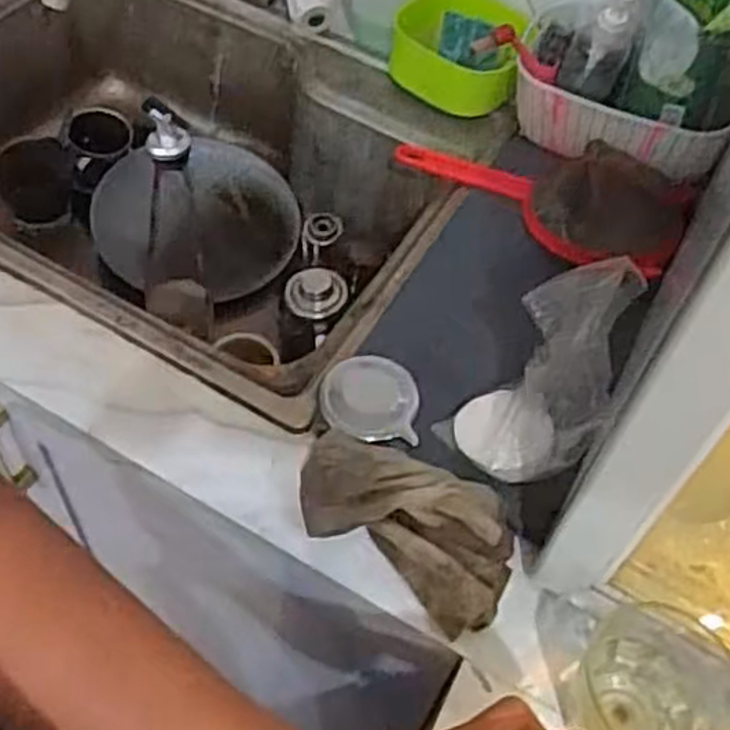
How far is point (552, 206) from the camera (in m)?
0.756
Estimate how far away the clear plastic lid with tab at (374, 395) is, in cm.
65.9
